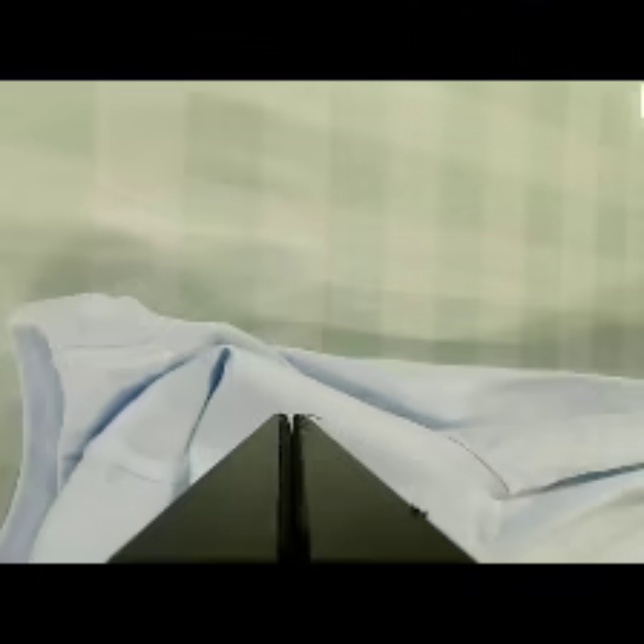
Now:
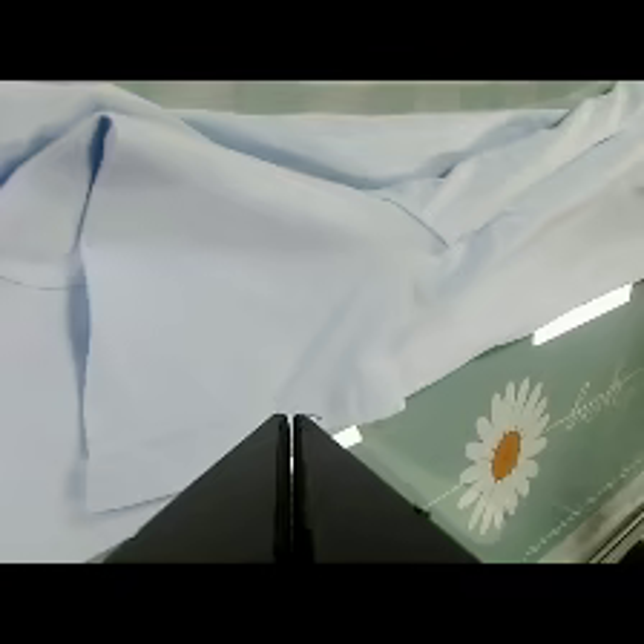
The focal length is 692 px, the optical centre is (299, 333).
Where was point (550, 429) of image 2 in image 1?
out of view
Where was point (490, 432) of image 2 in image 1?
out of view
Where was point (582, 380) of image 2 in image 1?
out of view
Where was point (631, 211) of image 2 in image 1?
out of view
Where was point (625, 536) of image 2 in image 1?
out of view
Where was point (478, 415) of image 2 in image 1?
out of view
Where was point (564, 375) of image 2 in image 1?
out of view
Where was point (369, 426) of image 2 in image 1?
out of view
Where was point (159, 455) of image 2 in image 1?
out of view
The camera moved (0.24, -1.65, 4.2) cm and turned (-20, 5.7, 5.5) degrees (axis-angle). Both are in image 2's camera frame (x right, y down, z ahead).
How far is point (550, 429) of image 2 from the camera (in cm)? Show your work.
Match in image 1: out of view, so can't triangulate
Estimated depth ≈ 56.0 cm
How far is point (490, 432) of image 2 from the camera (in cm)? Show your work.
Match in image 1: out of view, so can't triangulate
Estimated depth ≈ 49.4 cm
